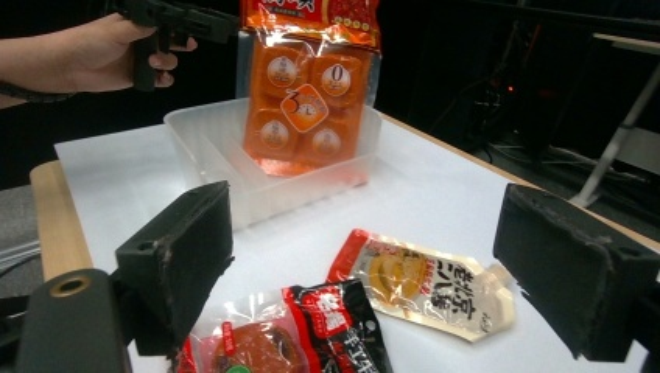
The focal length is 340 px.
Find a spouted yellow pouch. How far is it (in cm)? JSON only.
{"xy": [430, 286], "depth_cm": 29.4}
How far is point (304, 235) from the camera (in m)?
0.366
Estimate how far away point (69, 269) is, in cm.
32.2
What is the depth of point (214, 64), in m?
1.253
